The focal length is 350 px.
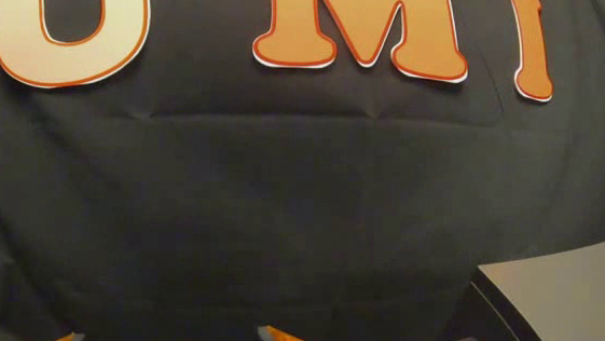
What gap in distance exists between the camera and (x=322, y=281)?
606 millimetres

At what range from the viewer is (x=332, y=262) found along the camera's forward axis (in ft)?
1.968

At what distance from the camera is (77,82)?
41.2 cm

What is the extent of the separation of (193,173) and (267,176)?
0.370 feet

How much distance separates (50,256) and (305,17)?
0.639 metres

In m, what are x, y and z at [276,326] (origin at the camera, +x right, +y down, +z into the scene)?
(-0.029, 0.342, 0.617)

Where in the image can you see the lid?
[579, 319]

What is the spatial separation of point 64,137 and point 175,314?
42.1 centimetres

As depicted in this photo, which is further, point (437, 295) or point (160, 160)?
point (437, 295)

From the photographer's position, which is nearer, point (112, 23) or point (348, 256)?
point (112, 23)

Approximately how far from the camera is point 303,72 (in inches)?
19.34

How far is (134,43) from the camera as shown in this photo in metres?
0.416

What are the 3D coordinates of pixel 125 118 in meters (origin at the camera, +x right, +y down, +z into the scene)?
(-0.250, -0.092, 0.453)

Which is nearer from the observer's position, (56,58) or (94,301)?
(56,58)

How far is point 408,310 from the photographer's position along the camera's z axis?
683 millimetres

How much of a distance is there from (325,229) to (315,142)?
16.5 cm

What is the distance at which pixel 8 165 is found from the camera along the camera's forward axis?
43.0 cm

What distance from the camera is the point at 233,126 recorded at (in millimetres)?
494
